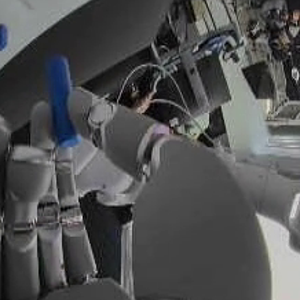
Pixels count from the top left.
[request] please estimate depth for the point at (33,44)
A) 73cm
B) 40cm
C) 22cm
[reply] C) 22cm
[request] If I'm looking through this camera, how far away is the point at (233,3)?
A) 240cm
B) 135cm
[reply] A) 240cm
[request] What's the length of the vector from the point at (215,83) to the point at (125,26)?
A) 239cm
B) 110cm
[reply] B) 110cm
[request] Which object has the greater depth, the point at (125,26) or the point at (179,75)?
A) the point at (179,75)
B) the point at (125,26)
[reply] A) the point at (179,75)
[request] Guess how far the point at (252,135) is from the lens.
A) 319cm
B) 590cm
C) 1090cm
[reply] A) 319cm
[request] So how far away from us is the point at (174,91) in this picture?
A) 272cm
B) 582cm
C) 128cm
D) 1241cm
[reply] C) 128cm
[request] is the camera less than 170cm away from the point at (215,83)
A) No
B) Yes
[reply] B) Yes
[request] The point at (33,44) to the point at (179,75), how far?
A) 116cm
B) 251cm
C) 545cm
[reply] A) 116cm
